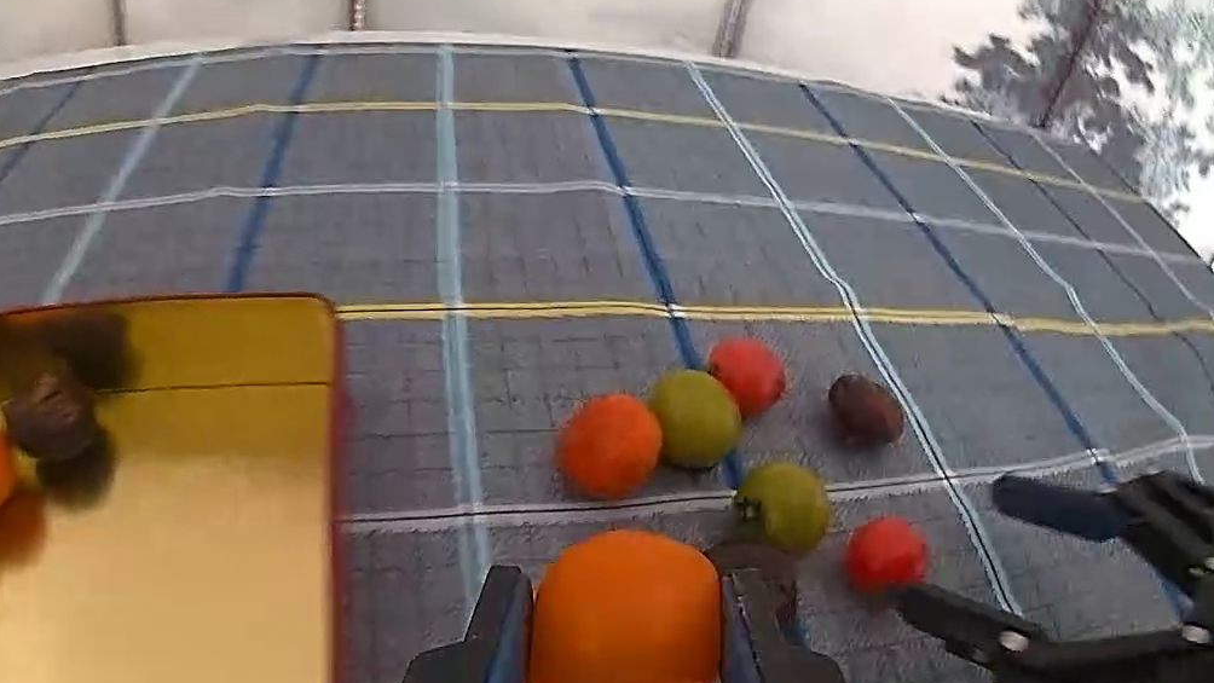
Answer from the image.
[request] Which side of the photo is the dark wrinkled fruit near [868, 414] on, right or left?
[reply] Right
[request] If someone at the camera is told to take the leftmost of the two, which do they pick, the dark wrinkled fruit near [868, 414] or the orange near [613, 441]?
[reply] The orange
